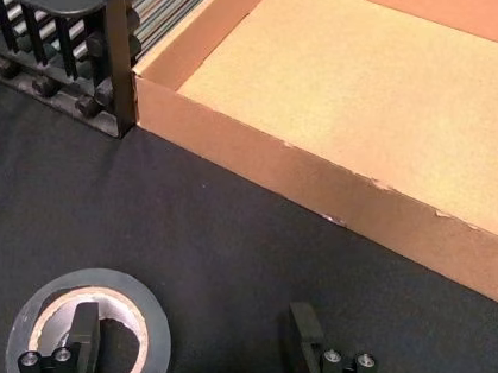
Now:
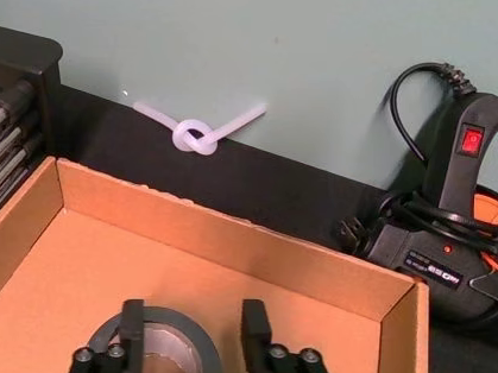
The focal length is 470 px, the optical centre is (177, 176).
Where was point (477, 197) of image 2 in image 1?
out of view
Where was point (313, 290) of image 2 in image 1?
[495, 32]
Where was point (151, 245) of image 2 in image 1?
[358, 1]
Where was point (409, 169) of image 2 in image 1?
out of view
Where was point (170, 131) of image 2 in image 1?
out of view
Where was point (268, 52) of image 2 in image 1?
out of view
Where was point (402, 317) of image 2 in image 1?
out of view
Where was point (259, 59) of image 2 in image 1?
out of view
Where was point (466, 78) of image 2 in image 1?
out of view
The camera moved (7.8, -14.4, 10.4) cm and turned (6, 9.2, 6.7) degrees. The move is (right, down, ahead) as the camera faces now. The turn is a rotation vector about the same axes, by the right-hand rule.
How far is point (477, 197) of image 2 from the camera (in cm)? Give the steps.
Match in image 1: out of view, so can't triangulate
Depth by eye ≈ 23.5 cm
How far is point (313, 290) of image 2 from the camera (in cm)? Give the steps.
Match in image 1: (495, 32)
Lens distortion: small
Corrected for the turn = (495, 32) rotated by (-6, -9.2, -6.7) degrees = (375, 66)
Shift in y = 66 - 290 = -224 px
Pixels from centre = 66 - 176 = -110 px
Depth = (focal length · move down - pixels from centre · move ahead) / shift = (470 · (-14.4) - (-110) · 10.4) / (-224) = (-6768 - (-1144)) / (-224) = -5624 / (-224) = 25.1 cm
